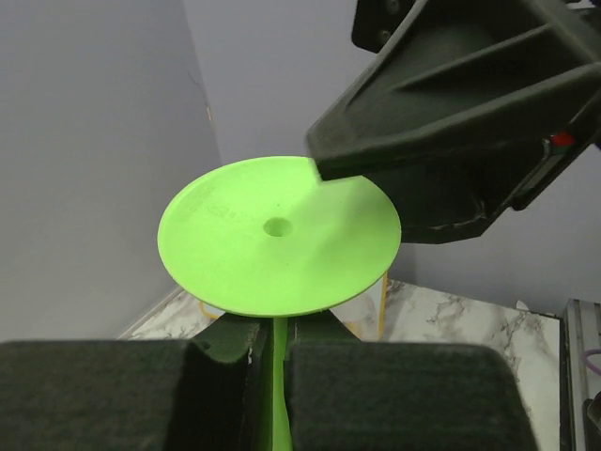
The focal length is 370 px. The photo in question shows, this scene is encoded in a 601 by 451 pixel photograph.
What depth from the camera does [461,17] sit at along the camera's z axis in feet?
0.41

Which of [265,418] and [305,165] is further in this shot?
[305,165]

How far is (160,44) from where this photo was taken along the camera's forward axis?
2.257 feet

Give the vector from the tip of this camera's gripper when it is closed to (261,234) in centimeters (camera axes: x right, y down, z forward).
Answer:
(-0.6, -1.8, -3.8)

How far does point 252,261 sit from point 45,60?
2.006 feet

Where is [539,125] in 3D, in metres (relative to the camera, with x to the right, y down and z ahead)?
(0.065, -0.029, 0.101)

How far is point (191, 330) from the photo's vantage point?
2.314ft

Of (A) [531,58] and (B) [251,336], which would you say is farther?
(A) [531,58]

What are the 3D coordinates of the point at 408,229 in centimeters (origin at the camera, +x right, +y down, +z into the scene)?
(4.2, 0.0, 14.5)

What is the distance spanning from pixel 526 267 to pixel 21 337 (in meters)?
0.86

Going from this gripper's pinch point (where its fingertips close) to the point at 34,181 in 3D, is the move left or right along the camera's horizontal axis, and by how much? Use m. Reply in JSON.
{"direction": "left", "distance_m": 0.396}

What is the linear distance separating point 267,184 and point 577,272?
2.294 ft

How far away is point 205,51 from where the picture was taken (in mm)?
752

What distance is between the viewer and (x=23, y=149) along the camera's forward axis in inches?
20.58

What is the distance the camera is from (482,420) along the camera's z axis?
2.9 centimetres

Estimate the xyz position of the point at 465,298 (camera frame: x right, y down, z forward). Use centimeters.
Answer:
(30.7, 12.9, 69.5)

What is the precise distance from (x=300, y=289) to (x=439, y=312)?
2.101ft

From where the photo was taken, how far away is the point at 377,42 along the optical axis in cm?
22.0

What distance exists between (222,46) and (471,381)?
2.664 feet

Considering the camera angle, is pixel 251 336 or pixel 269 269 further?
pixel 269 269

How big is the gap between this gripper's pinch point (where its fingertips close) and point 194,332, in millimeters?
611

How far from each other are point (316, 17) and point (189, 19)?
0.932ft

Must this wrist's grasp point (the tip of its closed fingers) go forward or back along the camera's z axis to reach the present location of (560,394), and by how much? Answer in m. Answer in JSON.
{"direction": "forward", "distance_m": 0.364}

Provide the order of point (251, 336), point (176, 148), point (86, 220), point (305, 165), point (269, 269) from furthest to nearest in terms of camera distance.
point (176, 148), point (86, 220), point (305, 165), point (269, 269), point (251, 336)

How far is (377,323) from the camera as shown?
51.7 cm

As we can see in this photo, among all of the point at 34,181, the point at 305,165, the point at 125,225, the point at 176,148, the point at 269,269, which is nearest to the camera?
the point at 269,269

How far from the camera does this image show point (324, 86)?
0.68m
